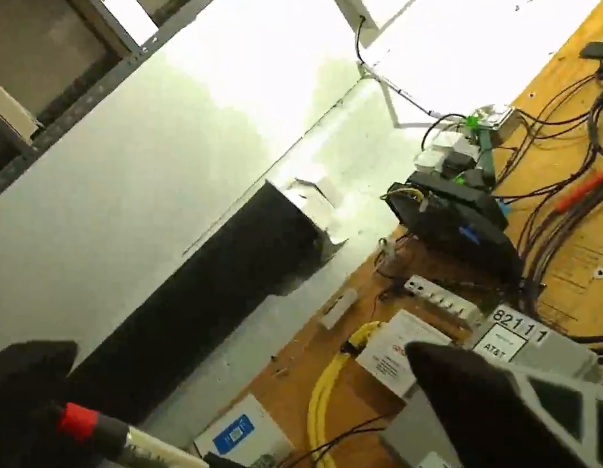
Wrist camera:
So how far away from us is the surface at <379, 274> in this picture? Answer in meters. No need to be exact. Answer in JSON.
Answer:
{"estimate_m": 1.61}
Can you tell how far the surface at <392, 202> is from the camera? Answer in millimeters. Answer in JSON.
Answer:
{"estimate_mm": 1488}
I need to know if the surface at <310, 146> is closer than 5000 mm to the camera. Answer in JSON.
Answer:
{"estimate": true}
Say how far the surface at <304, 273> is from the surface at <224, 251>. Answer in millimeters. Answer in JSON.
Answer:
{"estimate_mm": 285}
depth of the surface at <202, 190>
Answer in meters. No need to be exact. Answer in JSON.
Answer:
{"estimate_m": 1.92}
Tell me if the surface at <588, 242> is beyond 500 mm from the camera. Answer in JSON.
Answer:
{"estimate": true}
